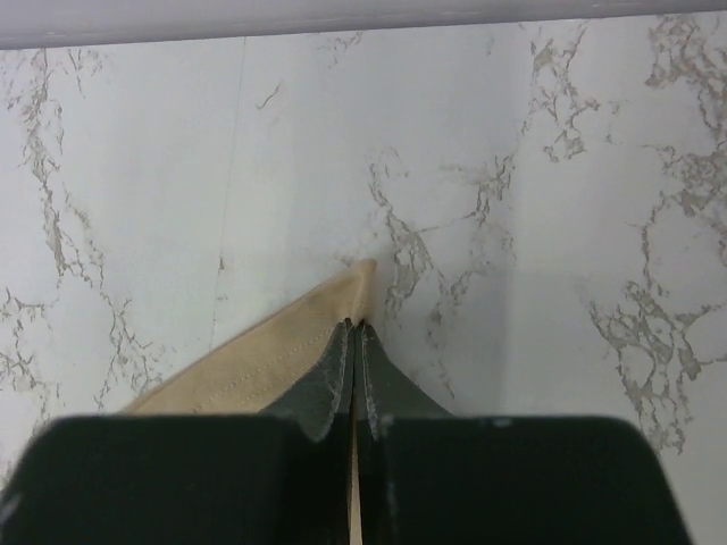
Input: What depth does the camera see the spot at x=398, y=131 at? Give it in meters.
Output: 0.158m
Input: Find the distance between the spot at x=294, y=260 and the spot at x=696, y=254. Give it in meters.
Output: 0.130m
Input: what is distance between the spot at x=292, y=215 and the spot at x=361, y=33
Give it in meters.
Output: 0.073m
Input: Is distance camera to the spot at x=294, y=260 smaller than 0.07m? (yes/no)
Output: no
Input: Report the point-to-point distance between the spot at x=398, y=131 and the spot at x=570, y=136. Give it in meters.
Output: 0.058m
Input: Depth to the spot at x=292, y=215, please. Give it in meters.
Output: 0.165m
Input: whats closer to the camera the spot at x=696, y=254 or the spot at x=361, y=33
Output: the spot at x=696, y=254
